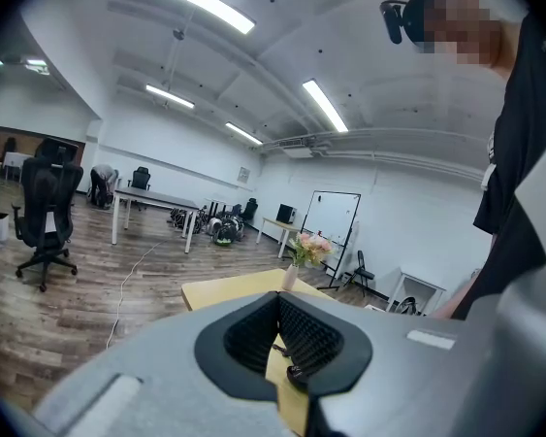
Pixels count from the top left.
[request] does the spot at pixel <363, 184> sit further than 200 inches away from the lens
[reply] No
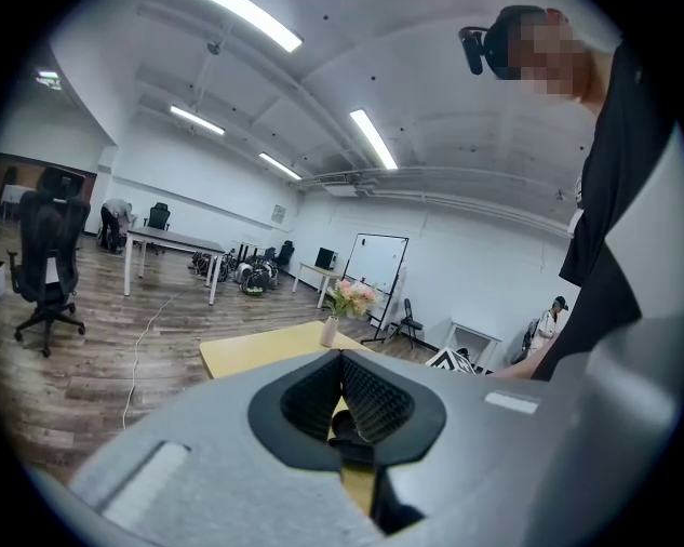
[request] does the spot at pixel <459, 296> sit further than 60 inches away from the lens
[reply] Yes
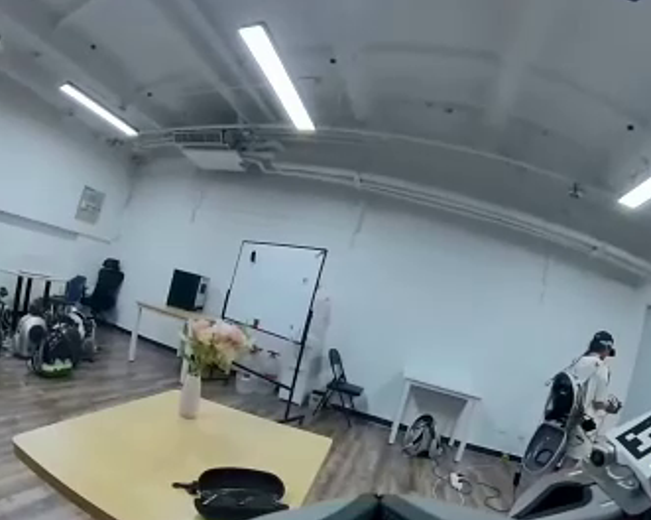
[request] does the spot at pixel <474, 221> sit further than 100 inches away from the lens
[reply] Yes
